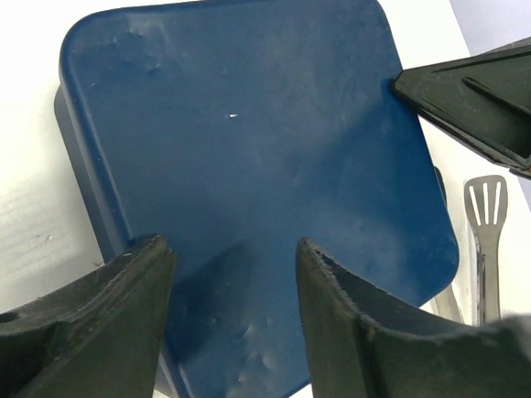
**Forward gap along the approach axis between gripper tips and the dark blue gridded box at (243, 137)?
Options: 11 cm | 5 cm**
5 cm

